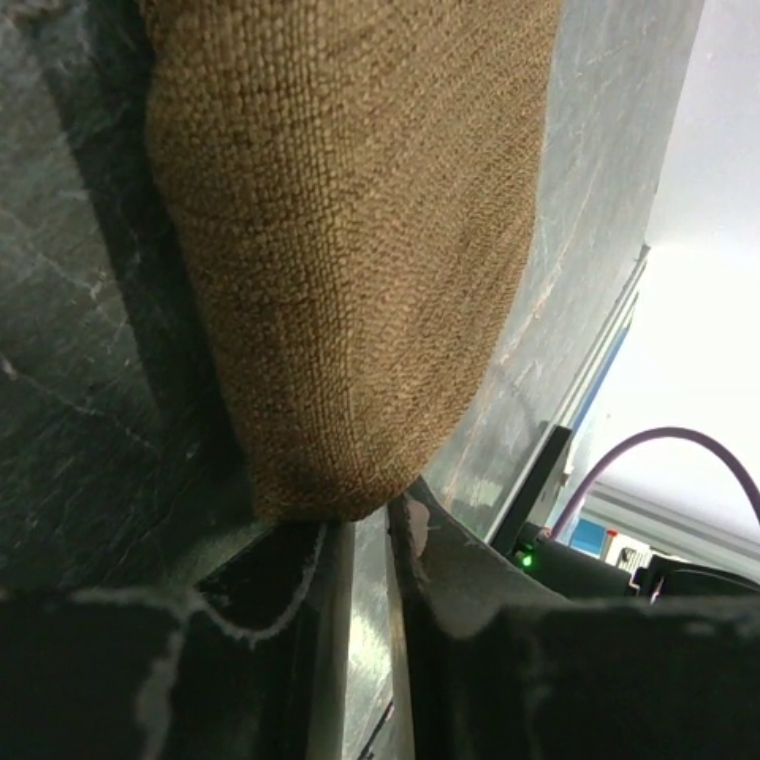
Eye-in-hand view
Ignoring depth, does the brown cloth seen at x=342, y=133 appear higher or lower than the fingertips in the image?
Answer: higher
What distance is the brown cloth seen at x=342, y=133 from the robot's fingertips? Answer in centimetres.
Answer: 9.4
